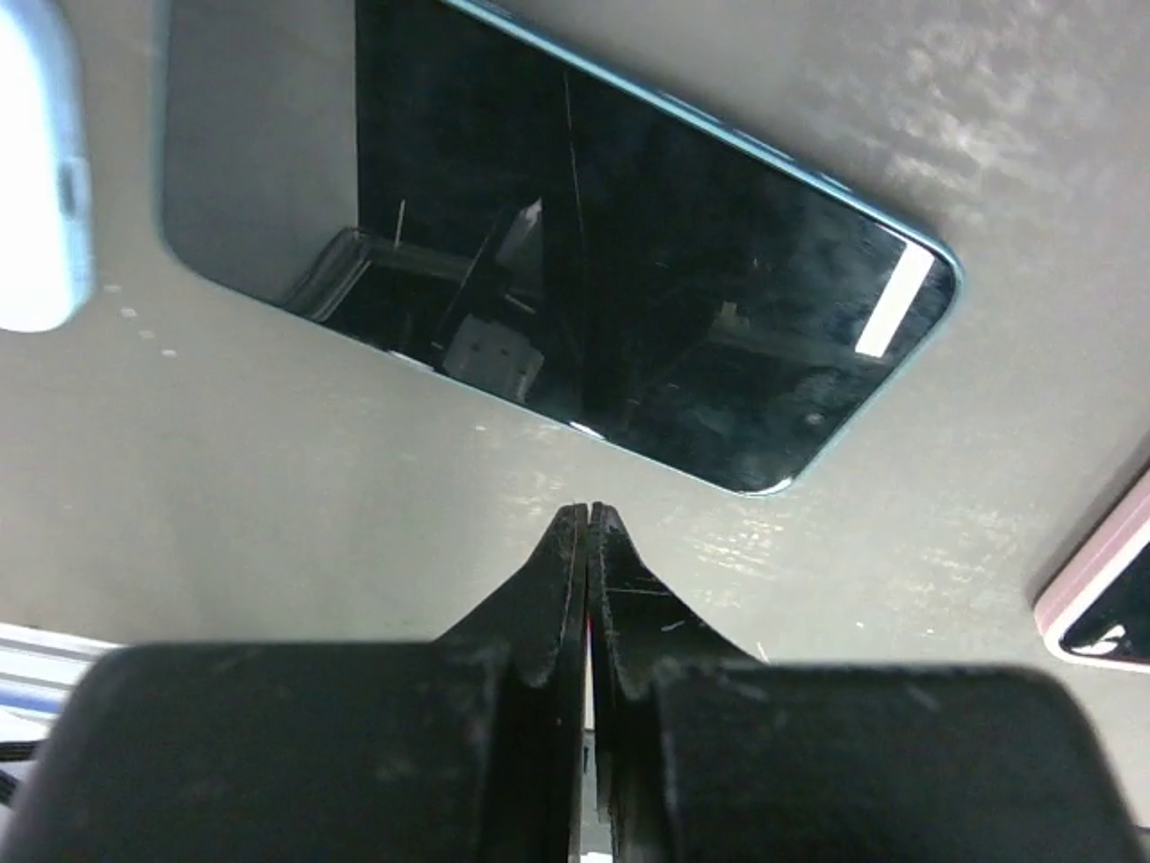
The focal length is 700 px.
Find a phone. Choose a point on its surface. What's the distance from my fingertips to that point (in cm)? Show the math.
Where the fingertips would meet: at (588, 523), depth ≈ 14.9 cm
Phone: at (568, 243), depth ≈ 13.7 cm
Ahead = object depth − fingertip depth = 13.7 − 14.9 = -1.2 cm
Right of the fingertips ≈ -0.4 cm
Down from the fingertips ≈ -5.6 cm
Distance = √(ahead² + right² + down²) = √((-1.2)² + (-0.4)² + (-5.6)²) = 5.7 cm
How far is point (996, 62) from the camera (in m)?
0.111
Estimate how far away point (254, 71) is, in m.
0.122
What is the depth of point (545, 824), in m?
0.065
